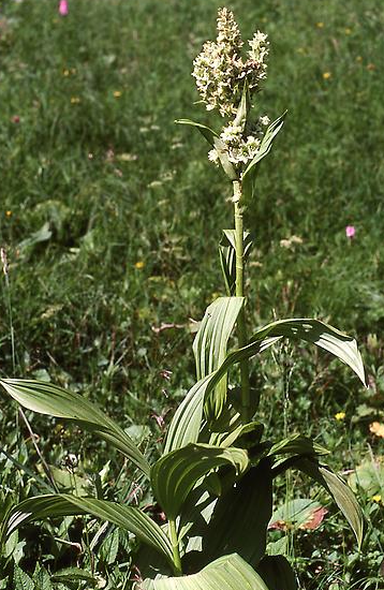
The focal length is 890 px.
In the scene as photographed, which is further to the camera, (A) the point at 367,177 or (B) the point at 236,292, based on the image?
(A) the point at 367,177

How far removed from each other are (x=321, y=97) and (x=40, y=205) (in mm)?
2066

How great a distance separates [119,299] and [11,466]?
0.99 metres

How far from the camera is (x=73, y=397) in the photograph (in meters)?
1.82

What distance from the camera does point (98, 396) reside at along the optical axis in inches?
113

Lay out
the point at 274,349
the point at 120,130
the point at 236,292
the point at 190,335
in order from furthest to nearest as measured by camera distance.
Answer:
the point at 120,130 → the point at 190,335 → the point at 274,349 → the point at 236,292

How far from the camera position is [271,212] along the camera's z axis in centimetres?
409

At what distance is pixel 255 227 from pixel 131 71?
2134mm

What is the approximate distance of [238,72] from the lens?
182cm

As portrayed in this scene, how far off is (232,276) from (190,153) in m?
2.60

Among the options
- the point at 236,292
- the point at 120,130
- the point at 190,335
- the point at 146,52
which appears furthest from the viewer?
the point at 146,52

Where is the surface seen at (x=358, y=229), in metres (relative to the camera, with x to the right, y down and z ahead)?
(0.74, -0.29, 3.95)

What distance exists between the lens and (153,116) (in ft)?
16.3

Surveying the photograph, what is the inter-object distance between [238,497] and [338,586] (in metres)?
0.46

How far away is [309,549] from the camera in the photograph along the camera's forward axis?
240cm

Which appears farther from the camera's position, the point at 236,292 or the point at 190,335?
the point at 190,335

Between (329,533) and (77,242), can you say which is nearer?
(329,533)

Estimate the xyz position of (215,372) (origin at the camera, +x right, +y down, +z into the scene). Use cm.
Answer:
(5, 16, 178)

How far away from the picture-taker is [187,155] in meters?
4.56

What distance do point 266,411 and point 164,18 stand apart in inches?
181

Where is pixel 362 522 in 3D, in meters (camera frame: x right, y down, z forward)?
(0.35, 0.48, 1.85)

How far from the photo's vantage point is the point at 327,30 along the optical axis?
620cm

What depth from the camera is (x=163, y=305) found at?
3381mm
